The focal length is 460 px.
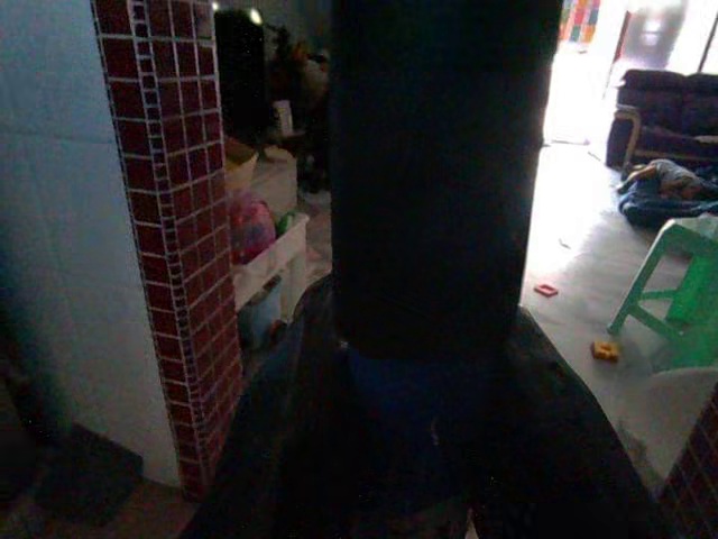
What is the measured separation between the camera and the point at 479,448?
0.068 metres

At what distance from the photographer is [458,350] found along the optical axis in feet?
0.202

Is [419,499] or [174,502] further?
[174,502]

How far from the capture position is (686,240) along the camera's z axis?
4.207 ft

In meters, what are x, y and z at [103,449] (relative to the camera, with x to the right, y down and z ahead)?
(-0.520, 0.374, 0.912)

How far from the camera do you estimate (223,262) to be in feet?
2.644

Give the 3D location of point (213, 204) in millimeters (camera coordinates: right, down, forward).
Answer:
(-244, -97, 749)

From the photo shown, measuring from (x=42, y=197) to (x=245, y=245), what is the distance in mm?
385

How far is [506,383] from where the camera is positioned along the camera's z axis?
0.215ft

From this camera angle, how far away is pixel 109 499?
0.879 m

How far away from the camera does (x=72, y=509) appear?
0.859 m

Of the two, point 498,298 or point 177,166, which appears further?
point 177,166

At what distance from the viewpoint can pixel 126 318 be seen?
75.6 cm

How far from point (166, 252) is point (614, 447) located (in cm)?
68.2

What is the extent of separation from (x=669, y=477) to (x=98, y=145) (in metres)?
1.094

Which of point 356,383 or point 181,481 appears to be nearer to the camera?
point 356,383

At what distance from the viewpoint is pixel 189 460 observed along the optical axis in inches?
33.72

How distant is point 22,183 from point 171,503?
649mm

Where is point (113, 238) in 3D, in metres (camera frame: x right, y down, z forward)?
(-0.379, -0.039, 0.692)

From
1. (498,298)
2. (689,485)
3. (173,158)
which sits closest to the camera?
(498,298)

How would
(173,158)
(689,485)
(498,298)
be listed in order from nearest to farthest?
1. (498,298)
2. (173,158)
3. (689,485)

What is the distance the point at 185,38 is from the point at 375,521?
69.6 centimetres

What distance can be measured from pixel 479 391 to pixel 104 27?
0.662 m
